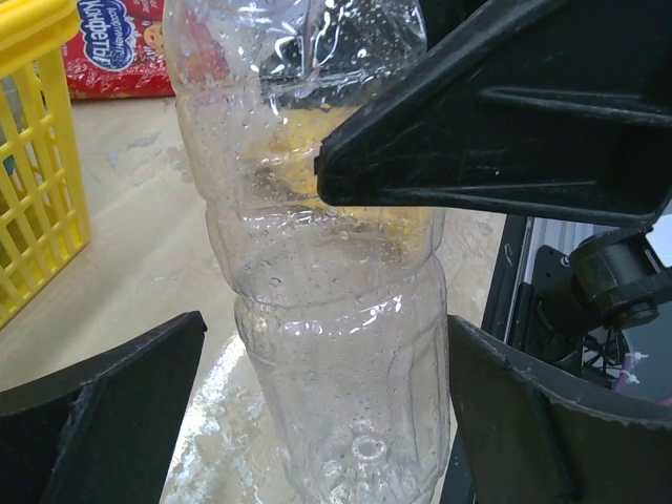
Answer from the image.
In this image, the depth of the spot at pixel (648,195) is roughly 93 mm.
The depth of the spot at pixel (257,258) is 94 mm.
The spot at pixel (83,43) and the spot at pixel (282,316) differ in depth, and the closer of them is the spot at pixel (282,316).
The z-distance from the camera to the spot at pixel (379,207) is 95 mm.
The depth of the spot at pixel (470,179) is 90 mm.
From the spot at pixel (83,43) to the spot at pixel (282,316) it is 520 mm.
The distance from the camera to the spot at pixel (182,159) is 471 mm.
